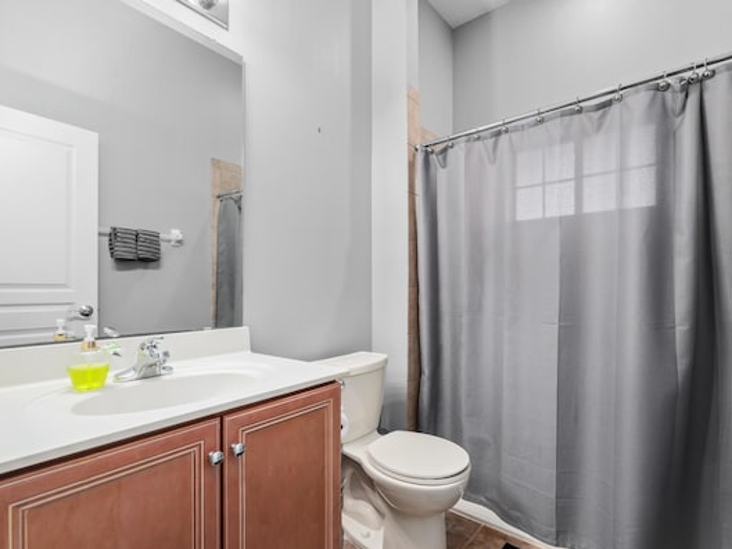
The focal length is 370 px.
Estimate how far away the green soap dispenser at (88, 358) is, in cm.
96.4
